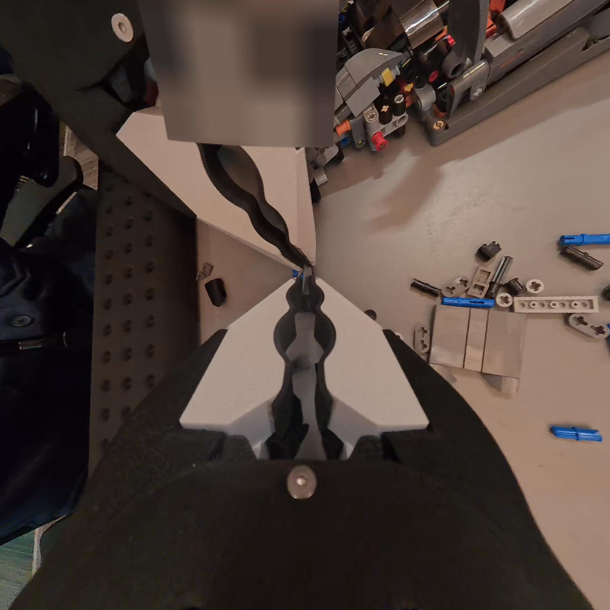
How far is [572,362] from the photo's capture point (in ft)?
0.407

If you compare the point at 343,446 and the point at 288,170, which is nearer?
the point at 288,170

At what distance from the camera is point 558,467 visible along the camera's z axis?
120 millimetres

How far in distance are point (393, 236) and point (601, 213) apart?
0.098 metres

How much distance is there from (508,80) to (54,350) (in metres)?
0.435

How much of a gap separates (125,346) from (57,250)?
0.335 metres

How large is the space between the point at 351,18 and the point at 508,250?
160 mm

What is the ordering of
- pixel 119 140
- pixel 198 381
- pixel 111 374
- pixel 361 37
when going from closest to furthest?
1. pixel 198 381
2. pixel 119 140
3. pixel 361 37
4. pixel 111 374

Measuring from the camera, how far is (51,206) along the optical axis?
466 millimetres

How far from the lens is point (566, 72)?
13.9cm

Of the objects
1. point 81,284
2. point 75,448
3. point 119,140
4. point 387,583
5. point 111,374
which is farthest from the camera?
point 81,284

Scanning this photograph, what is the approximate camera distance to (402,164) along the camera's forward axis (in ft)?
0.544

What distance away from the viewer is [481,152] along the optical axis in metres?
0.151

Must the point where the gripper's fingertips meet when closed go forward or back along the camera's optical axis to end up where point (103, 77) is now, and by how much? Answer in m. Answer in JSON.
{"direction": "back", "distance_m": 0.066}

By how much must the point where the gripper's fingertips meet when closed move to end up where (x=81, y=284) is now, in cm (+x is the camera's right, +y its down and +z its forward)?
(-31.8, -1.5, 21.0)

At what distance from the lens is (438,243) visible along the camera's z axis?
0.499 feet

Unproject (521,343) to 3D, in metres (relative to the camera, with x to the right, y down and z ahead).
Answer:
(0.106, 0.019, 0.125)

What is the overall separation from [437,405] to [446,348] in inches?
3.10

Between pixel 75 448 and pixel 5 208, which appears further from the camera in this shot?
pixel 75 448

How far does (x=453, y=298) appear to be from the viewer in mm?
141

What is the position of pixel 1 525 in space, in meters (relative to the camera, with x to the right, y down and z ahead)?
(-0.342, 0.249, 0.289)

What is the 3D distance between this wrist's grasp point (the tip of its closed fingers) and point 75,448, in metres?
0.369

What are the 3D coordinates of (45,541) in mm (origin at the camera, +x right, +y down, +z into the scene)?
(-347, 317, 343)

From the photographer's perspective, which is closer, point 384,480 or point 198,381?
point 384,480

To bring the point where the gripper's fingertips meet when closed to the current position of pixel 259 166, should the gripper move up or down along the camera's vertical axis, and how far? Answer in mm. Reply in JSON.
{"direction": "up", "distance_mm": 43}

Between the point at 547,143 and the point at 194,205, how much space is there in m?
0.190

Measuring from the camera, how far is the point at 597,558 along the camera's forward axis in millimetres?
112
